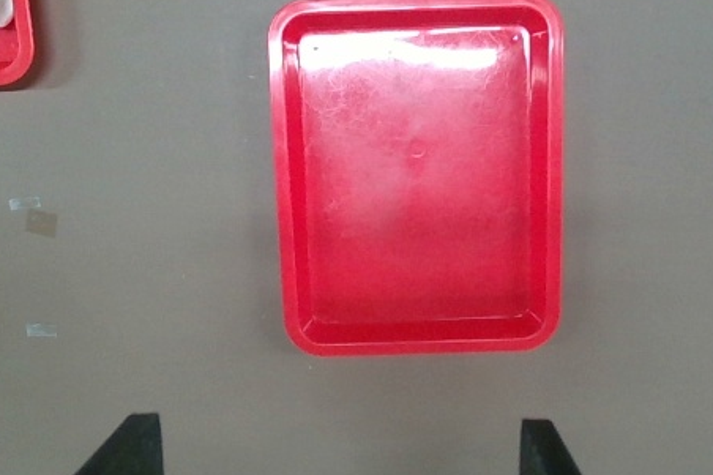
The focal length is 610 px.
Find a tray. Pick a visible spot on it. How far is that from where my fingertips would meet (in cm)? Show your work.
Where the fingertips would meet: at (347, 431), depth ≈ 16.4 cm
Tray: at (417, 104), depth ≈ 57.9 cm
Ahead = object depth − fingertip depth = 57.9 − 16.4 = 41.5 cm
Right of the fingertips ≈ 3.9 cm
Down from the fingertips ≈ -15.8 cm
Total distance = √(ahead² + right² + down²) = √(41.5² + 3.9² + (-15.8)²) = 44.6 cm
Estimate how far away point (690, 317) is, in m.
0.610
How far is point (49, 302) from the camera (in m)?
0.615
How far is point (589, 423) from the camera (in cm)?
62.9
